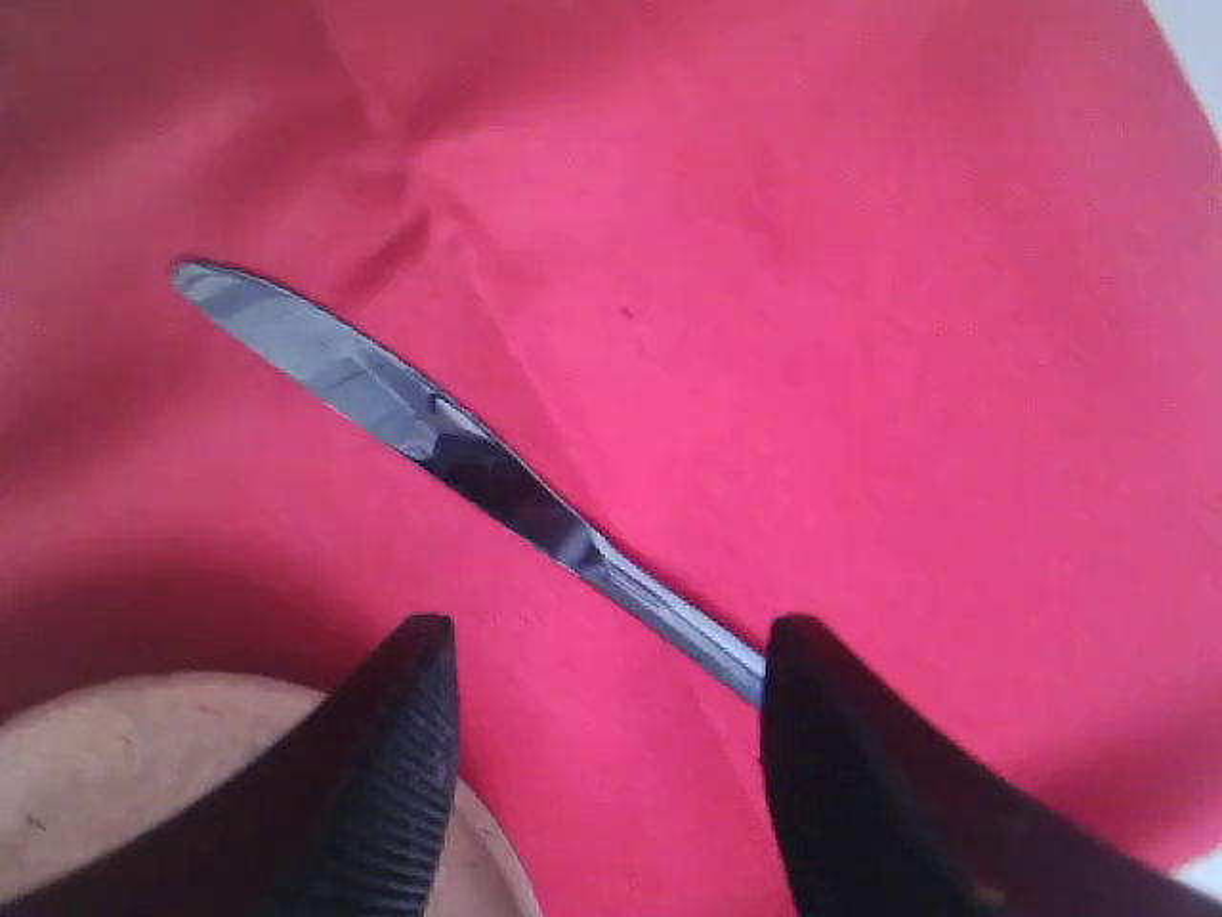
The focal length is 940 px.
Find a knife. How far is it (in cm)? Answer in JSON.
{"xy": [442, 447], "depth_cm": 20.7}
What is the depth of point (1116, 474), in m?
0.221
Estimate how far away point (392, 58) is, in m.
0.196
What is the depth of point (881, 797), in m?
0.078
